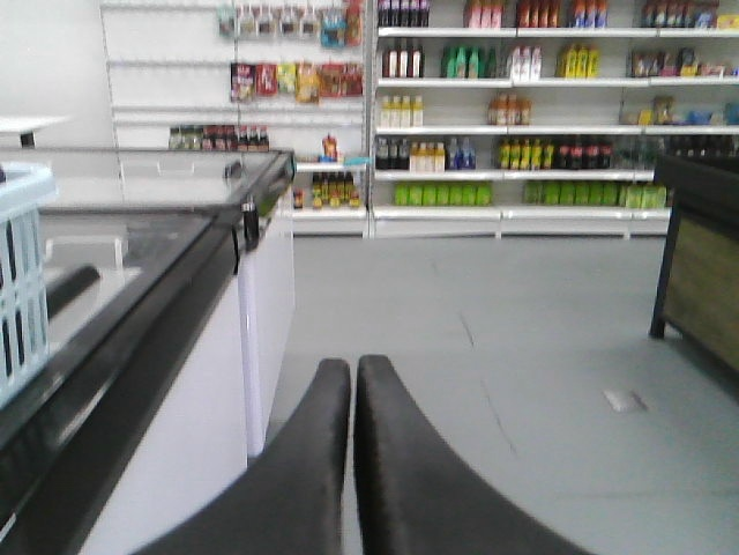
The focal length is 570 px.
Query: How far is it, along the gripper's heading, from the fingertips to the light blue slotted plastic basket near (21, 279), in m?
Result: 0.267
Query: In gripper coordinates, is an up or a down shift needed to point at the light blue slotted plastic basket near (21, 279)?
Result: down
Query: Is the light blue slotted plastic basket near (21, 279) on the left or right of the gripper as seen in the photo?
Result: left
